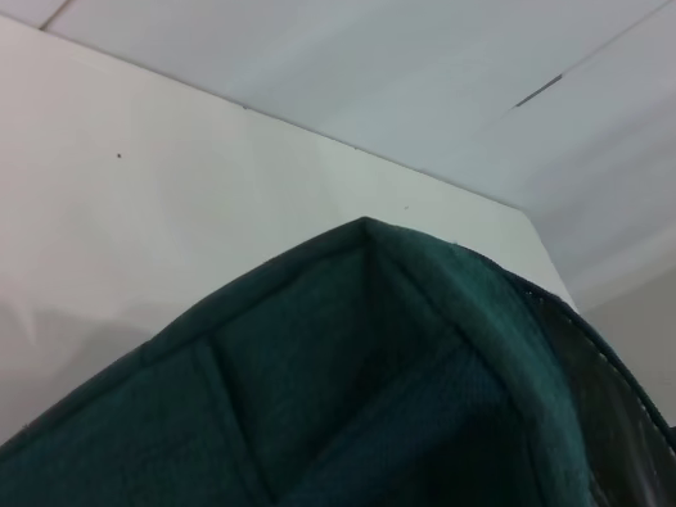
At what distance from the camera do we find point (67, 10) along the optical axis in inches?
14.94

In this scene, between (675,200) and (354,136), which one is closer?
(354,136)

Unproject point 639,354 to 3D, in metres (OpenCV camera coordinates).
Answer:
(0.580, 0.196, 1.513)

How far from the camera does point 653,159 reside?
0.86 metres

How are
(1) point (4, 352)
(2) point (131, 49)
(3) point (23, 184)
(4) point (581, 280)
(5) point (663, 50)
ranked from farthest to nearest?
(4) point (581, 280) > (5) point (663, 50) > (2) point (131, 49) > (3) point (23, 184) > (1) point (4, 352)

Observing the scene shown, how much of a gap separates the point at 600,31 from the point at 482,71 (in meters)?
0.09

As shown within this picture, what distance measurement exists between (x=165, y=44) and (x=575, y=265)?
0.90m

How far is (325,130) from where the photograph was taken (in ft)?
1.86

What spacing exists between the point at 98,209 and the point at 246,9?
0.14m

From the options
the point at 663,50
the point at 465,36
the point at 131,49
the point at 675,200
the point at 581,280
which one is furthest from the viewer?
the point at 581,280

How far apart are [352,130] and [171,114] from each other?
0.17 metres

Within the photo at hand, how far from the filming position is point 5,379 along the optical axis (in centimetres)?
28.0

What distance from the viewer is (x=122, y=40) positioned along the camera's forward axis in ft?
1.35

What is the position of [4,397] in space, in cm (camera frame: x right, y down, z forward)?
(-11.5, 5.0, 27.6)

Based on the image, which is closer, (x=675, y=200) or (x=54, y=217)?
(x=54, y=217)

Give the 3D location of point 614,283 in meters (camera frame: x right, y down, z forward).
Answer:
(0.499, 0.053, 1.413)

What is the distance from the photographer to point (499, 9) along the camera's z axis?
0.49 meters

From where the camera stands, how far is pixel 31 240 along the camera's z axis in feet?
1.05

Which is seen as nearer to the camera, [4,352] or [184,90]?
[4,352]

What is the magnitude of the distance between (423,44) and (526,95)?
15.0 centimetres

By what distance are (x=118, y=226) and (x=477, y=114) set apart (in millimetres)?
347

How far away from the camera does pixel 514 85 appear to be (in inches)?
23.43

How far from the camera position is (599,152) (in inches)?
30.96
